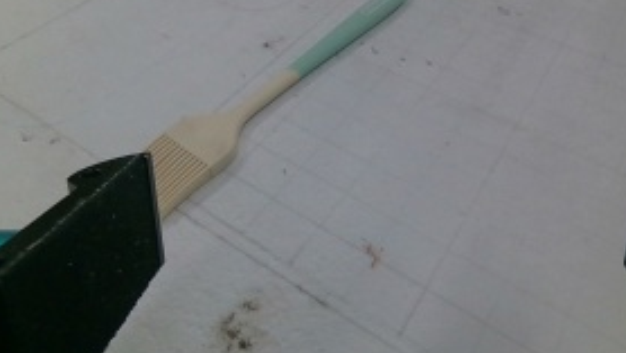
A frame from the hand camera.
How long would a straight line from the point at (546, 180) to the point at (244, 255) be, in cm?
about 13.3 centimeters

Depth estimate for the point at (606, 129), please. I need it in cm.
about 22.8 centimeters

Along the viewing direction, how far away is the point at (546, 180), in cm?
about 21.0 centimeters

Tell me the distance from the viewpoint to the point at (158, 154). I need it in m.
about 0.215 meters

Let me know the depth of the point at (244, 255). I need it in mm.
about 192 millimeters

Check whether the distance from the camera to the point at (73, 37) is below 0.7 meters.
yes

